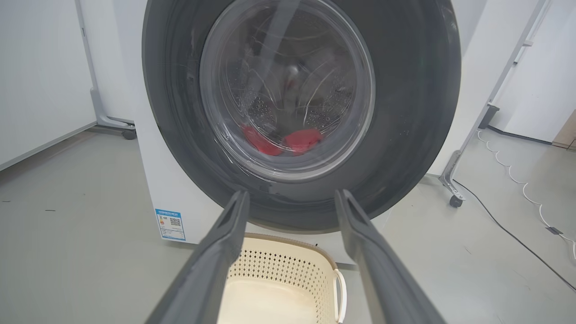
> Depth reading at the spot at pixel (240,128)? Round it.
The spot at pixel (240,128) lies at roughly 44 centimetres from the camera.
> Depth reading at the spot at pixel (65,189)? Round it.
The spot at pixel (65,189) lies at roughly 67 centimetres from the camera.
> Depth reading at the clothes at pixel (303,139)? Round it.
The clothes at pixel (303,139) lie at roughly 46 centimetres from the camera.
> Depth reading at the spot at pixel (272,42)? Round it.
The spot at pixel (272,42) lies at roughly 38 centimetres from the camera.
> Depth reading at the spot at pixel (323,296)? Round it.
The spot at pixel (323,296) lies at roughly 46 centimetres from the camera.
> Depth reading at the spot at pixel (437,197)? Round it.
The spot at pixel (437,197) lies at roughly 101 centimetres from the camera.
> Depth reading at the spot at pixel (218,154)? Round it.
Judging by eye, the spot at pixel (218,154) is 42 centimetres from the camera.
